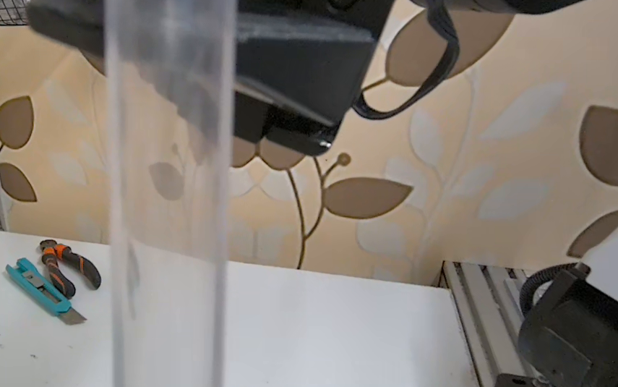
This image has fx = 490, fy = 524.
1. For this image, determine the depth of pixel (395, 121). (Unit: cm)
It's roughly 66.6 centimeters from the lens.
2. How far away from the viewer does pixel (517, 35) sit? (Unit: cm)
The depth is 62.8 centimeters.
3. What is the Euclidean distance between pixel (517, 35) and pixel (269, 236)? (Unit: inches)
Straight line: 14.4 inches.
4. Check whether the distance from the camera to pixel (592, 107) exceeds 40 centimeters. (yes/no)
yes
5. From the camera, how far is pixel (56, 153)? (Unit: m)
Its depth is about 0.714 meters.
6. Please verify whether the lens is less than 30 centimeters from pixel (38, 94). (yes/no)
no
